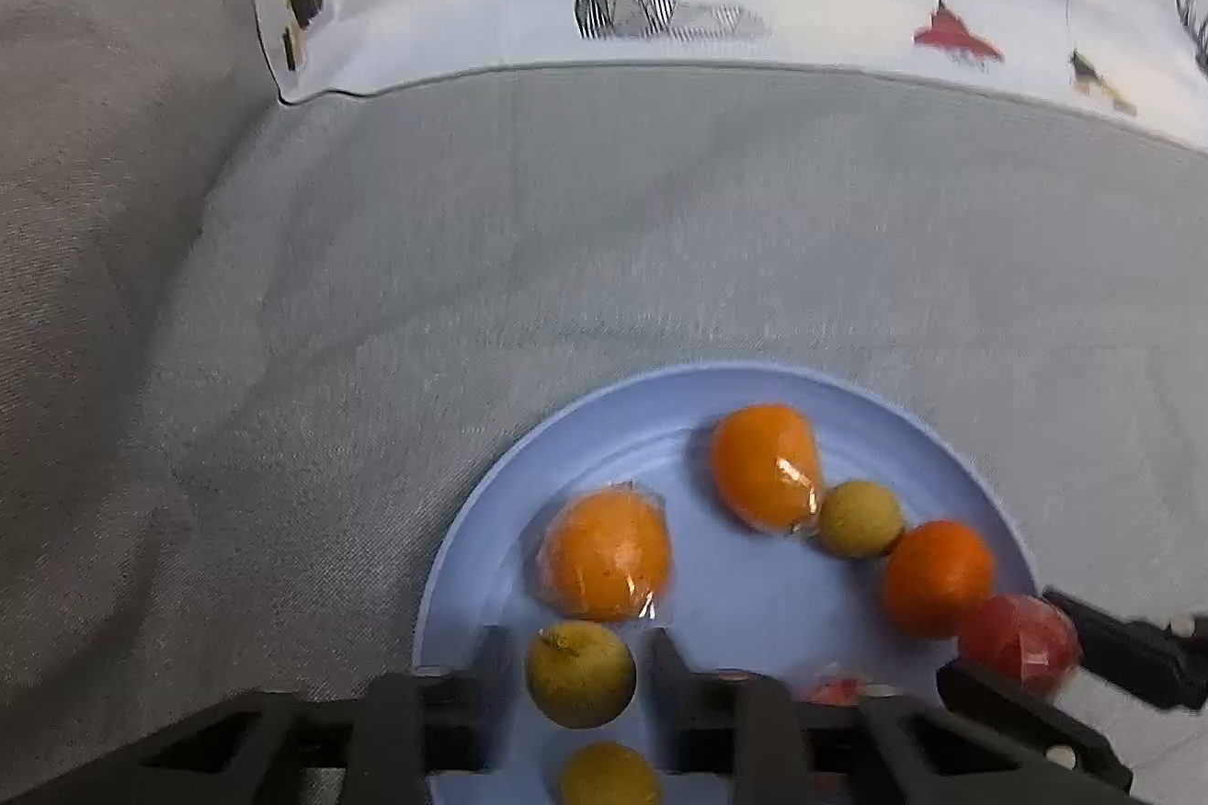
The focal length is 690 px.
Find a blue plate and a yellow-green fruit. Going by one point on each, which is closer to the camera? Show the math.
Blue plate: pixel (767, 604), depth: about 20.8 cm
Yellow-green fruit: pixel (578, 666), depth: about 12.8 cm
Comparison: 12.8 < 20.8
Closer: yellow-green fruit
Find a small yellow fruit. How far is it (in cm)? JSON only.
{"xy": [859, 513], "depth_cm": 20.4}
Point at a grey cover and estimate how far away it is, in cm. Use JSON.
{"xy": [199, 355], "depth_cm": 24.7}
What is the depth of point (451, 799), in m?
0.17
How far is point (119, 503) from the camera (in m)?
0.20
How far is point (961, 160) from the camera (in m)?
0.31
